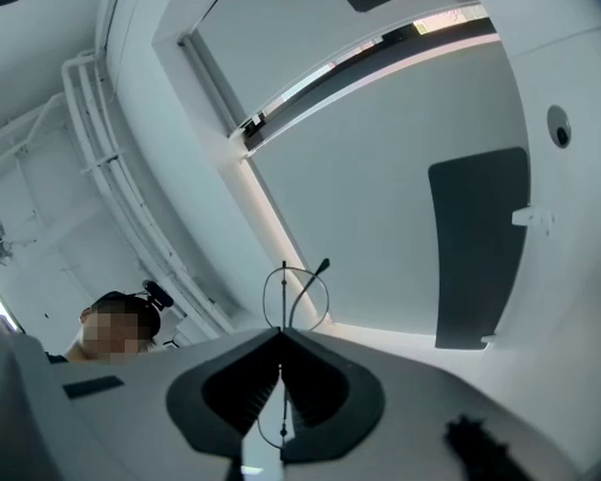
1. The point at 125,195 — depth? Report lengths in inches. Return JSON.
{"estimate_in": 46.3}
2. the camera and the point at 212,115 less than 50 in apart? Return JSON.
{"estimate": true}
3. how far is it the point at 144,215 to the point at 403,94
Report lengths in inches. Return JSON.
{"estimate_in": 76.7}
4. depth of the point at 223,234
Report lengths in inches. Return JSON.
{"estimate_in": 45.7}
